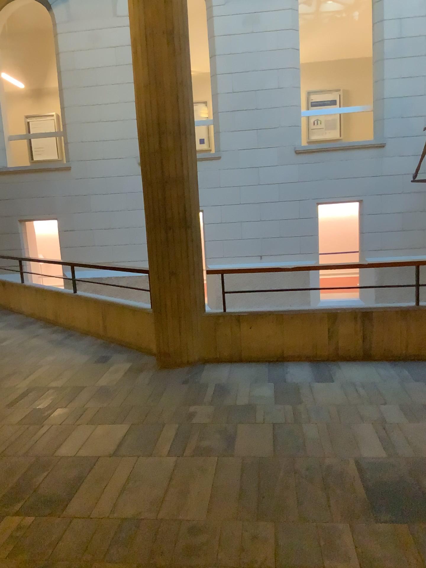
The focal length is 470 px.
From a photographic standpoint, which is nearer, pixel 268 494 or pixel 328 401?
pixel 268 494

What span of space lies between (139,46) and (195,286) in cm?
223

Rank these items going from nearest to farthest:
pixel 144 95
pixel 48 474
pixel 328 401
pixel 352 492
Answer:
pixel 352 492 < pixel 48 474 < pixel 328 401 < pixel 144 95

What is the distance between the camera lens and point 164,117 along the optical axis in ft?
14.2

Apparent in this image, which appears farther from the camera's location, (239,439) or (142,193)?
(142,193)

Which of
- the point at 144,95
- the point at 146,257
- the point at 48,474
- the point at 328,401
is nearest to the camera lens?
the point at 48,474

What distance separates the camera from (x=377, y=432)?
10.2 feet

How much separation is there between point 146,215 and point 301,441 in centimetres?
246

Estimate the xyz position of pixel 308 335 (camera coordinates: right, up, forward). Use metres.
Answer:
(0.94, -0.56, 4.61)

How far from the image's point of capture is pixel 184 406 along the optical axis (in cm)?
369

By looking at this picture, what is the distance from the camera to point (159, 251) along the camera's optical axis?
4.51 m

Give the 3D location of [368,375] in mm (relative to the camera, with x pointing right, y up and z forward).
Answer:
(1367, -851, 4125)

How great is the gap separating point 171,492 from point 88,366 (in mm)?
2450

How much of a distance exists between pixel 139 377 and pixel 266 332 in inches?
50.9

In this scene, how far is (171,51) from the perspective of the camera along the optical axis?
4.28 m

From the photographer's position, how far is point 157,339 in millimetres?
4727

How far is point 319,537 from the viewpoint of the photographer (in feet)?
7.11

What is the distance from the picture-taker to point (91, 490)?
2625 millimetres

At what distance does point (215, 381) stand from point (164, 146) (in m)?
2.19

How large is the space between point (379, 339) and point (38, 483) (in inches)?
127

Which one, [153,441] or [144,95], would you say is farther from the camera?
[144,95]

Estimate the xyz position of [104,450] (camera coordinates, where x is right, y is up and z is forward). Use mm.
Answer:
(-702, -1124, 3070)

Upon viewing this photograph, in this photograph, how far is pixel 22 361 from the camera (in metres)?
4.94
